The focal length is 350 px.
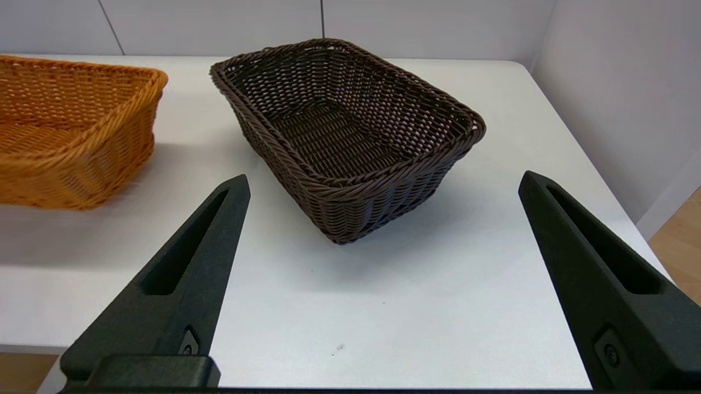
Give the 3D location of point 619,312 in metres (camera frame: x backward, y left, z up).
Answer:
(-0.072, -0.055, -0.023)

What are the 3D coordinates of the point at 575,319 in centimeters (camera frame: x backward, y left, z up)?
(-8.8, -5.6, -3.0)

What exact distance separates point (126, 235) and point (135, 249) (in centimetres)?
2.4

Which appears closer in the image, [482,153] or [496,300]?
[496,300]

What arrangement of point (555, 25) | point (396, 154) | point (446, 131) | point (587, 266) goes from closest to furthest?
point (587, 266) → point (446, 131) → point (396, 154) → point (555, 25)

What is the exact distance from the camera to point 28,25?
63.3cm

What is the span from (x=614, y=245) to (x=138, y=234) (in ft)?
1.249

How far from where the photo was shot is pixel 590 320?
8.2cm

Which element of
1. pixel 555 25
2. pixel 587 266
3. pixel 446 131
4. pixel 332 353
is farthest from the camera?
pixel 555 25

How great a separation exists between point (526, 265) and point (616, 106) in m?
0.264

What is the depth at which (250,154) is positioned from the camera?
44.1 centimetres

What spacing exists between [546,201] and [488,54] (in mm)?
621

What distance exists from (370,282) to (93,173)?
0.268m

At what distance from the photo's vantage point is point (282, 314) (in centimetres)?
28.6

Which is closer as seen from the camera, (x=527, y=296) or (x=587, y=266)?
(x=587, y=266)

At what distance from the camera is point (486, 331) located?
27.4 cm

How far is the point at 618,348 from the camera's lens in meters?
0.072

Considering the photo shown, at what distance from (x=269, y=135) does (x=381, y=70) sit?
18.5cm

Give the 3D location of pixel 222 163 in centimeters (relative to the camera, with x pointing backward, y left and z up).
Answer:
(-42.9, 15.7, 4.5)

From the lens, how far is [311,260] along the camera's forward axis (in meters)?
0.325

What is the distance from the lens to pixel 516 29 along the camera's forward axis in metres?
0.598

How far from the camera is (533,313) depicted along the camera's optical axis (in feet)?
0.934

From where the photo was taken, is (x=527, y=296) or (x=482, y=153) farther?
(x=482, y=153)
